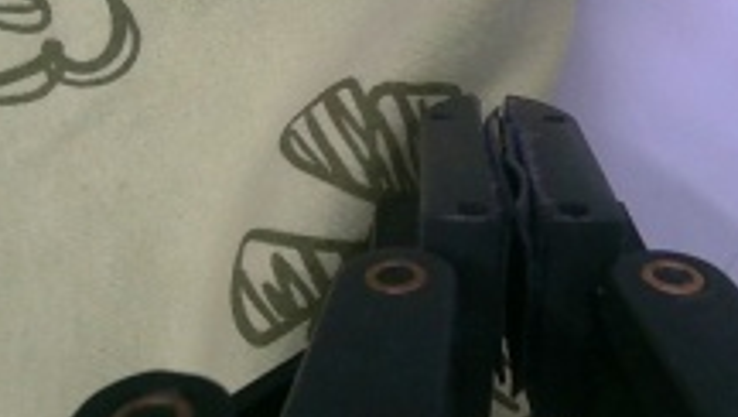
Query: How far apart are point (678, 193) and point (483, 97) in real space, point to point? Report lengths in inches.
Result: around 1.8 inches
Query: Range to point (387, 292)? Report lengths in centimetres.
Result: around 6.8 centimetres
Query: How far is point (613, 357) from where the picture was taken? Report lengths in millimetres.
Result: around 73 millimetres
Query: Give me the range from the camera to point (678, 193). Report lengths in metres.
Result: around 0.129 metres
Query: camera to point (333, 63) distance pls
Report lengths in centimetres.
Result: around 10.0 centimetres
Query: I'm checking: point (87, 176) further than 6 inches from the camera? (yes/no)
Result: no
